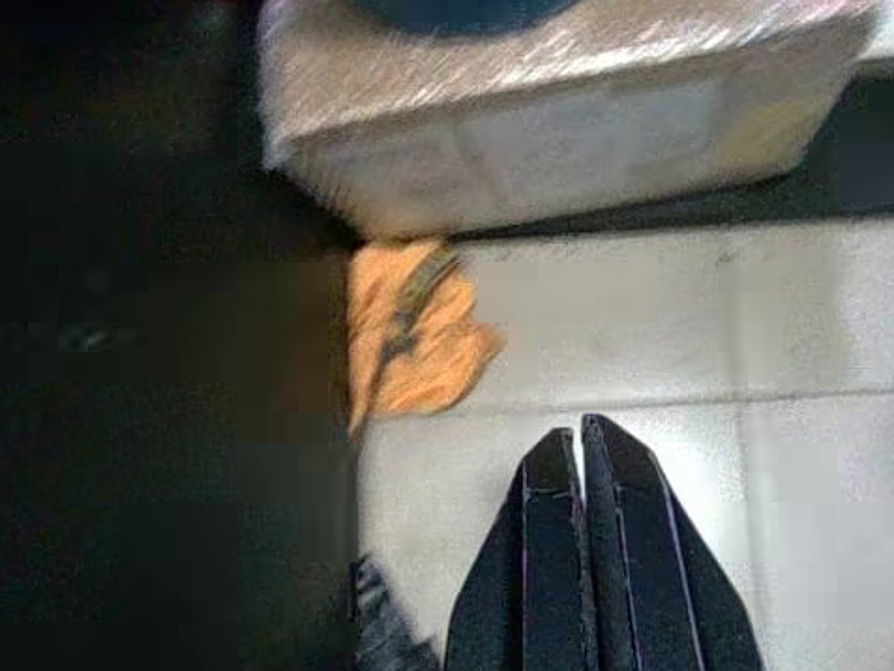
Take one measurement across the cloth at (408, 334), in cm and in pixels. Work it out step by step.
Actual size ~ 14.6 cm
Edge pixels: (351, 336), (497, 333)
Size in pixels = sqrt((497 - 351)**2 + (336 - 333)**2) = 146 px
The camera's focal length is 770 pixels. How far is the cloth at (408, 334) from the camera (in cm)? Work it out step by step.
Depth = focal length * actual size / size in pixels = 770 * 14.6 / 146 = 77.0 cm
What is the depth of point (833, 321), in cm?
72.7
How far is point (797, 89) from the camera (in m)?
0.565
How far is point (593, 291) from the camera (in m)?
0.772
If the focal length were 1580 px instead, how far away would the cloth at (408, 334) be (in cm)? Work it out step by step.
Depth = focal length * actual size / size in pixels = 1580 * 14.6 / 146 = 158.0 cm
